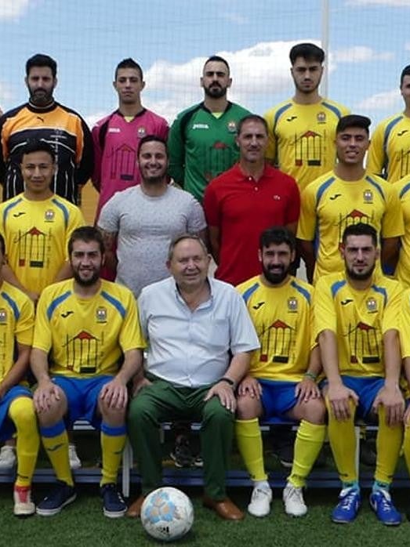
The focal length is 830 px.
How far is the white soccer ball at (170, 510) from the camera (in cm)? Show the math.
Endpoints: (167, 486), (167, 541)
Real size ≈ 23.1 cm
Size in pixels = 541 - 486 = 55 px
Distance from the camera = focal length * real size / size in pixels = 830 * 23.1 / 55 = 348.6 cm
